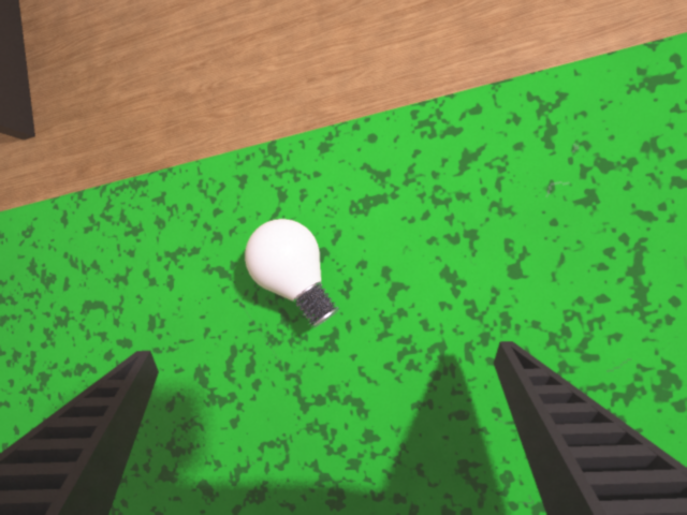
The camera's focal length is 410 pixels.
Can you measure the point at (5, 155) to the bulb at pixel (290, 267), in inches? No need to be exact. 68 inches
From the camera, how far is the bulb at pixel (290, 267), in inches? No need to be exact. 5 inches
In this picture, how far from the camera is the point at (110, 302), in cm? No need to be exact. 18 centimetres
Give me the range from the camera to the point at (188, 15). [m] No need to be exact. 1.24 metres
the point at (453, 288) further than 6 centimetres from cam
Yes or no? Yes
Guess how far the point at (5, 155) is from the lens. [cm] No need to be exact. 139 centimetres
